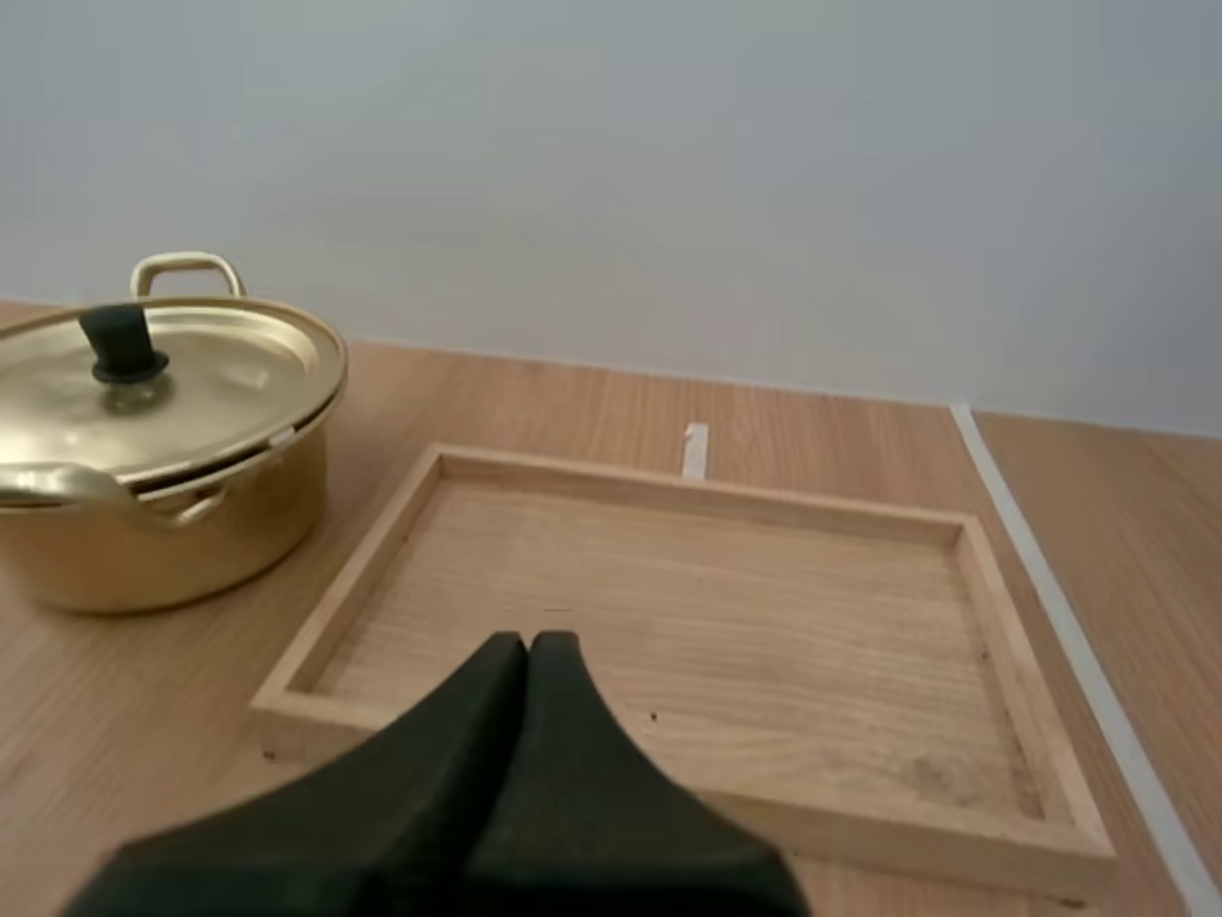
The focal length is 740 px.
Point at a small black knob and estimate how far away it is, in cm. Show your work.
Position in the image: (117, 329)
Opposite edges: (114, 306), (134, 382)
Apparent size = sqrt((134 - 114)^2 + (382 - 306)^2) = 79 px
Real size: about 3.0 cm
Distance = focal length * real size / apparent size = 740 * 3.0 / 79 = 28.1 cm
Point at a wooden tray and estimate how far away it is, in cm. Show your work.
Position in the image: (816, 660)
Opposite edges: (326, 595), (1057, 713)
Apparent size = sqrt((1057 - 326)^2 + (713 - 595)^2) = 740 px
Real size: about 26.0 cm
Distance = focal length * real size / apparent size = 740 * 26.0 / 740 = 26.0 cm
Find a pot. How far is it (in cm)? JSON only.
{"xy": [163, 419], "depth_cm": 28.0}
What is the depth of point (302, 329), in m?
0.349
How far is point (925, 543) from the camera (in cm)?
33.9
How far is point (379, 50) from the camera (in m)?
0.403
